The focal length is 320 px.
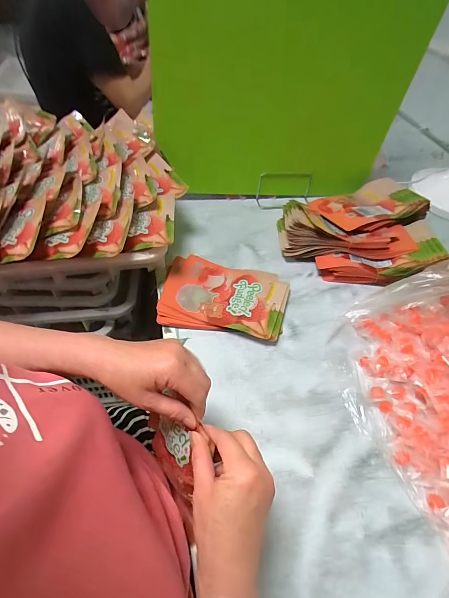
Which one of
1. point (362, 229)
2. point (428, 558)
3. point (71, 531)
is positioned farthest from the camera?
point (362, 229)

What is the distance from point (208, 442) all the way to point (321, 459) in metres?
0.250

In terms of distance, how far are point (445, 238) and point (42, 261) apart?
1008 millimetres

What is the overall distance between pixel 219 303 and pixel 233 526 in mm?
426

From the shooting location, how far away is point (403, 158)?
1154mm

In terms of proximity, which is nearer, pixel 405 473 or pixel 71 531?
pixel 71 531

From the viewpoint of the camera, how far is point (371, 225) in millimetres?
773

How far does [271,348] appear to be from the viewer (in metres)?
0.610

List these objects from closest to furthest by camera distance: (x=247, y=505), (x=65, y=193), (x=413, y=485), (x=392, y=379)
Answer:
(x=247, y=505) → (x=413, y=485) → (x=392, y=379) → (x=65, y=193)

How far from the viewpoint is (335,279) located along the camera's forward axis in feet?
2.394

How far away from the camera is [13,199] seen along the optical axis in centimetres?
61.9

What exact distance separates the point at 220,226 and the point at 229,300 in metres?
0.259

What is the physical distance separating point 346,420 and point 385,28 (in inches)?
22.79

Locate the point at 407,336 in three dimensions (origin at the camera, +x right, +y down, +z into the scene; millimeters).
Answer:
(342, 70, 600)

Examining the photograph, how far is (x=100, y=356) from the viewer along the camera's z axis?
33.6 cm

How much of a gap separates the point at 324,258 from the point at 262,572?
0.580 meters

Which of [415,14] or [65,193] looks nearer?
[415,14]

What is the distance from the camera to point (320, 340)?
62.8cm

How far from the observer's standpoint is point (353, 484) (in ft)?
1.543

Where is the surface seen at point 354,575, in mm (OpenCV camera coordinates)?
(165, 349, 405)

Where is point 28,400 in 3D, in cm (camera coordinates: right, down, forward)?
(-16.5, 8.5, 27.0)

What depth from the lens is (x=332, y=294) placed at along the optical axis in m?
0.715

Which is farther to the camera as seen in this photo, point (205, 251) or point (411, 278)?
point (205, 251)
